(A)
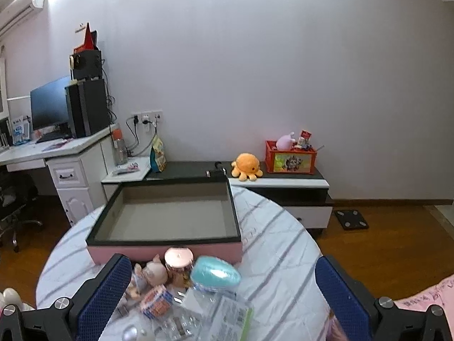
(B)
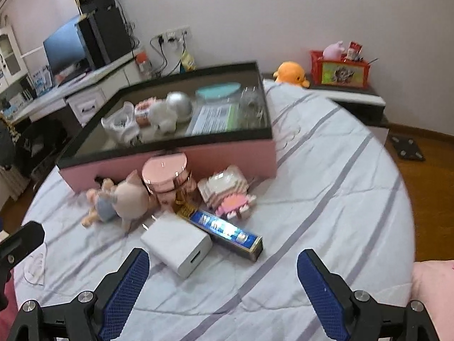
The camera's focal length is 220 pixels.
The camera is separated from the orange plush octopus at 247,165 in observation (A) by 51.6 inches.
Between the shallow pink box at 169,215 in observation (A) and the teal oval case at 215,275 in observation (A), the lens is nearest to the teal oval case.
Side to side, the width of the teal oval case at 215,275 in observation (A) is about 2.7 inches.
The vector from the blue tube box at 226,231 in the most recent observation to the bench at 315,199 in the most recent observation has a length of 3.6 inches.
